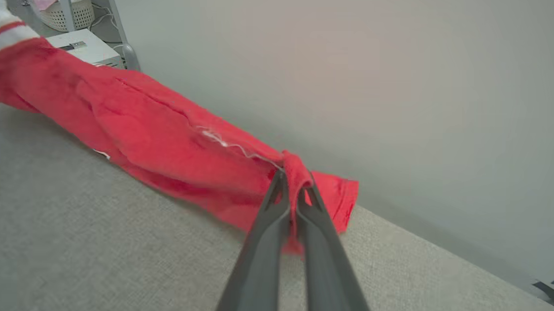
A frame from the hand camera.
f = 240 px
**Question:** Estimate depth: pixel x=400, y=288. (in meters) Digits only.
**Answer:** 0.225

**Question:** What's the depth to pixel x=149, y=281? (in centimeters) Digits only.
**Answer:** 19.1

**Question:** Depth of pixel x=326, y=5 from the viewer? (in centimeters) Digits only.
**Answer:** 32.9

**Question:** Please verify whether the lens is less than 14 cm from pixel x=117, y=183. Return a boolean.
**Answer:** False

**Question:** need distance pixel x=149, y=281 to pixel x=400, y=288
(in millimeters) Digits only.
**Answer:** 221

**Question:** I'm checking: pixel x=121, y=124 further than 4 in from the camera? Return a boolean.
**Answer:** True

